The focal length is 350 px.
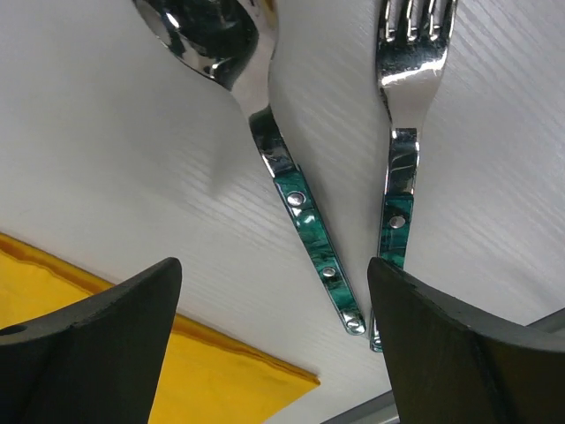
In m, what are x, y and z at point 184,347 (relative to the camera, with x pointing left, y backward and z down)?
(0.067, -0.235, 0.091)

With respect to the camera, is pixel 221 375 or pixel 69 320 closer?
pixel 69 320

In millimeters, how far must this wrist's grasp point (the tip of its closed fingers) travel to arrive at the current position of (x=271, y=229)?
25

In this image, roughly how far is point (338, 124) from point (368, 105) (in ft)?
0.044

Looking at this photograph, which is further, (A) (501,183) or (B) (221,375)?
(B) (221,375)

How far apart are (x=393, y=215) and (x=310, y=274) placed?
6.0 cm

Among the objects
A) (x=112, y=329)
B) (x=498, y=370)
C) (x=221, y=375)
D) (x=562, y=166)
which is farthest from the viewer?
(x=221, y=375)

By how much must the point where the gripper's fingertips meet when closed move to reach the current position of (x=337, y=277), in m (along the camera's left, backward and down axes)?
(-0.031, -0.025, 0.011)

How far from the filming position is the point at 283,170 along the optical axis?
14.0 cm

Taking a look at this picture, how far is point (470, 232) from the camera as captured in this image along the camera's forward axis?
16.0cm

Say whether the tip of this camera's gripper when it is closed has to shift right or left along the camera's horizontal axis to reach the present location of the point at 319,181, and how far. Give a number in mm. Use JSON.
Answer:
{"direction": "right", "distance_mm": 20}

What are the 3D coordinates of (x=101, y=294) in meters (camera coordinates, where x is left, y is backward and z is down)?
(0.052, -0.099, 0.023)

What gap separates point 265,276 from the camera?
0.191 meters

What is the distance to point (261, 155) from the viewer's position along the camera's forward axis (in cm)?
13.8

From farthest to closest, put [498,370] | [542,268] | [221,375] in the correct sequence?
[221,375] > [542,268] > [498,370]

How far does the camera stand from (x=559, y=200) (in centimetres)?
14.6

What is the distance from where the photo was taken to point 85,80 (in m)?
0.136

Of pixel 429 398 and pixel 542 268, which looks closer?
pixel 429 398

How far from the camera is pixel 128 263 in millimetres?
196

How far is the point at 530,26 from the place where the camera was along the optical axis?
11.0cm

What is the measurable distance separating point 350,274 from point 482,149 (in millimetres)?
86

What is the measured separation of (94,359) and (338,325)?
0.158m

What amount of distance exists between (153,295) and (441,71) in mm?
123

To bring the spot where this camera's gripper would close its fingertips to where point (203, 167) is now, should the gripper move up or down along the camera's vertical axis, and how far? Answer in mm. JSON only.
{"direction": "up", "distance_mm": 41}

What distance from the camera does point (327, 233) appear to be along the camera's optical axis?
16.2 cm

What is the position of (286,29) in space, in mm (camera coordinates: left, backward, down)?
(-1, -118, -64)
